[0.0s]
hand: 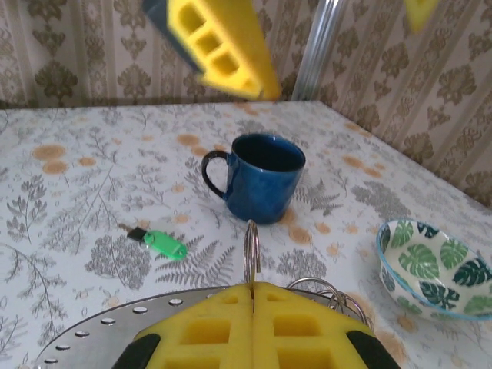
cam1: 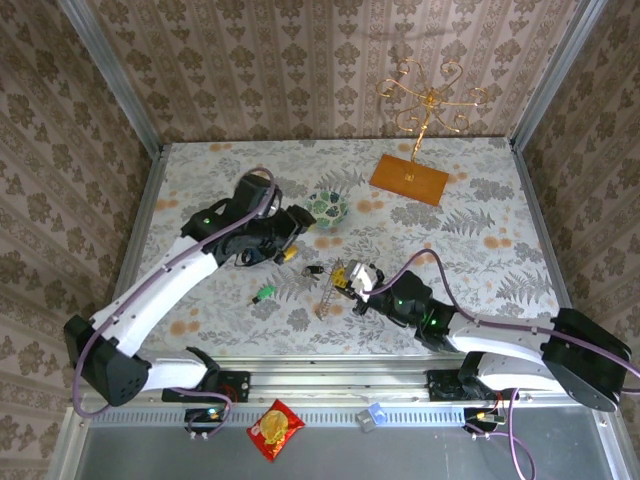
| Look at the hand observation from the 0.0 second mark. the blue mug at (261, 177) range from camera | 32.3 centimetres |
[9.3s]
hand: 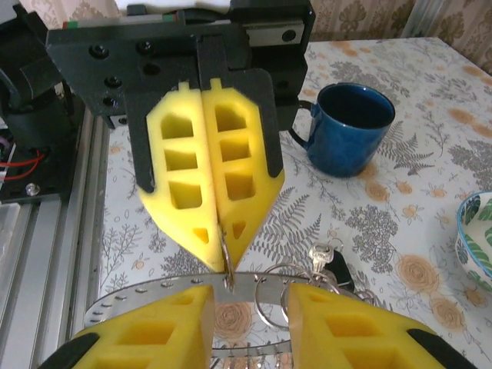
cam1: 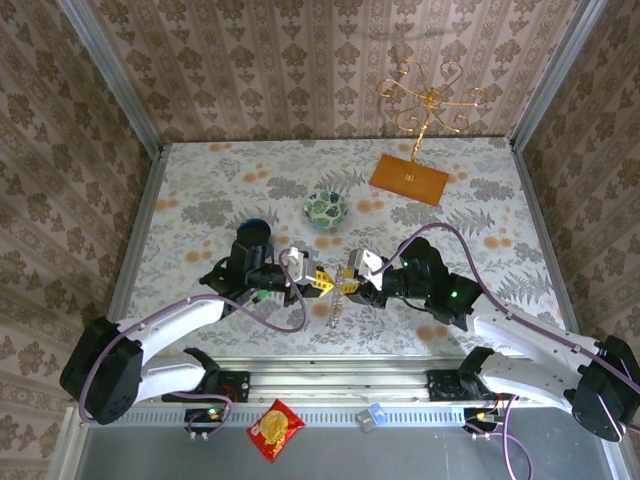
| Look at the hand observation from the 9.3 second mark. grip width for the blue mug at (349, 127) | 8.9 centimetres |
